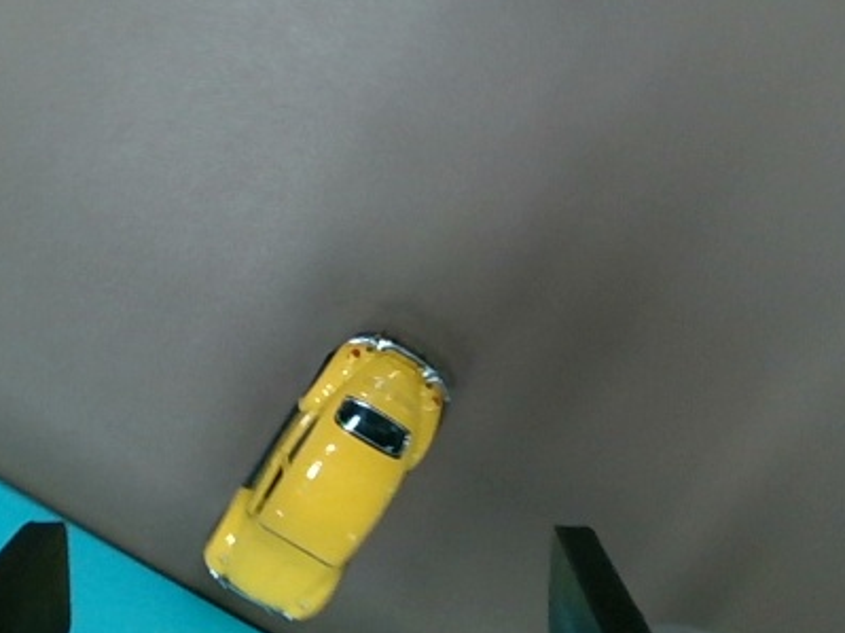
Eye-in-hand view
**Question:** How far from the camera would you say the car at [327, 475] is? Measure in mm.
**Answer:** Estimated at 268 millimetres.

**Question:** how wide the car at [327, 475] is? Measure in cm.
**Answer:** Roughly 4 centimetres.

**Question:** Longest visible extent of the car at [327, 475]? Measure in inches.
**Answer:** Probably 4 inches.

